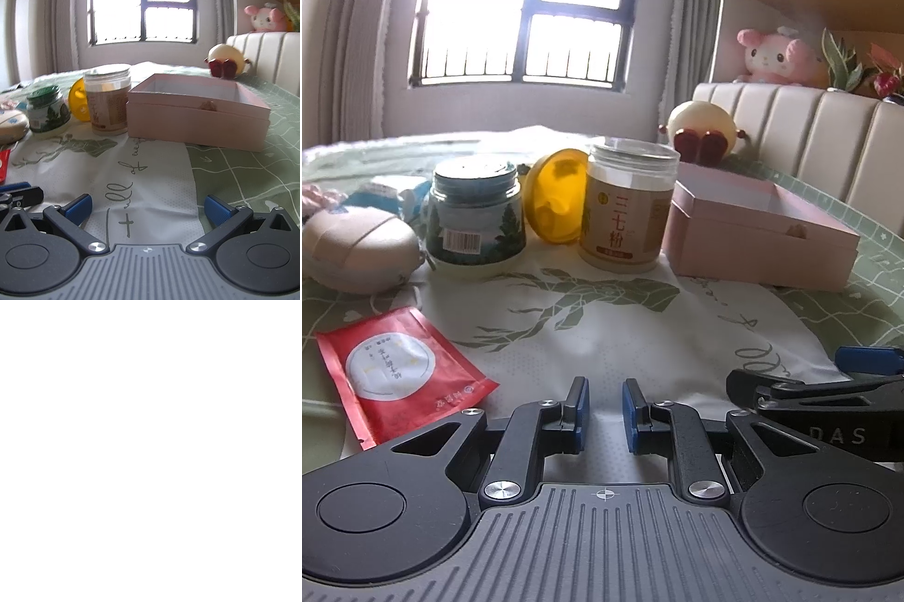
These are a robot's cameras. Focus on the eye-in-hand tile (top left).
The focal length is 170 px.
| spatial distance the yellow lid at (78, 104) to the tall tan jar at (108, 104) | 0.090 meters |
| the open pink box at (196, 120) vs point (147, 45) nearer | The open pink box at (196, 120) |
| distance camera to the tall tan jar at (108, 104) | 0.236 meters |
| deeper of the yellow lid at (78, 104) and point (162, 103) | The yellow lid at (78, 104) |
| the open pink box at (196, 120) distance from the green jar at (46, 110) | 0.241 meters |
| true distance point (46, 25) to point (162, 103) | 2.518 meters |
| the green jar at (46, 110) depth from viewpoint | 0.251 meters |
